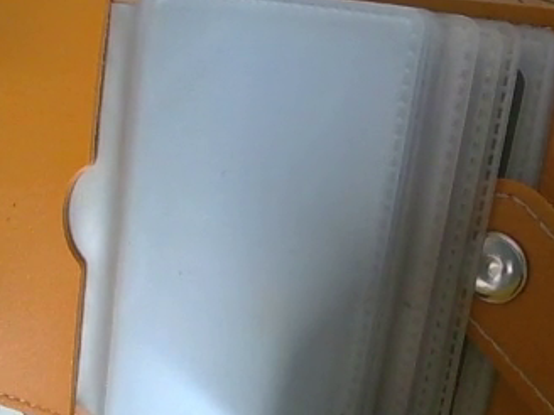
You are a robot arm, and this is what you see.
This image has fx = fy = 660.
more distant of the spot at pixel (7, 211) / the sleeves seen at (276, 225): The spot at pixel (7, 211)
farther target (the spot at pixel (463, 225), the spot at pixel (190, 277)): The spot at pixel (190, 277)
viewer distance to the spot at pixel (419, 405): 0.095 m
camera-to-spot at pixel (213, 76) distance: 0.102 m
the spot at pixel (460, 284) distance from viewpoint: 0.091 m
the spot at pixel (7, 211) to the sleeves seen at (276, 225) straight line: 0.079 m
